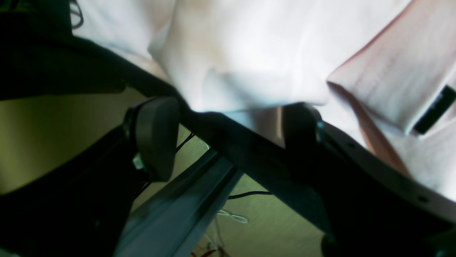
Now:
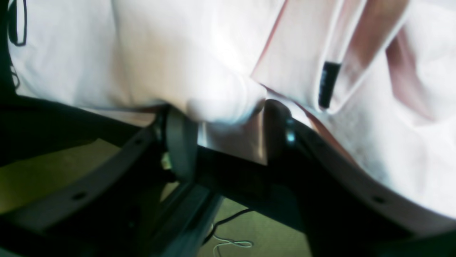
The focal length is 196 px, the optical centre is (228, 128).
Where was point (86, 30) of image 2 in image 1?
out of view
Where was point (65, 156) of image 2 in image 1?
[93, 100]
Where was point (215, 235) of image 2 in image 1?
hidden
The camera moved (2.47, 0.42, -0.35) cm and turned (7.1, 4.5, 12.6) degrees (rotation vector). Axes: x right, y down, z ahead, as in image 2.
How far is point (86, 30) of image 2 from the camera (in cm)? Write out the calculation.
Same point in image 1: out of view, so can't triangulate
Estimated depth ≈ 11.9 cm
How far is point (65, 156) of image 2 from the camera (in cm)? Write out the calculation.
Same point in image 1: (93, 100)
Lens distortion: small
Corrected for the turn = (93, 100) rotated by (-7.1, -4.5, -12.6) degrees = (69, 157)
Parallax in x = 69 - 65 = 4 px, too small to triangulate
Estimated depth ≈ 101.0 cm
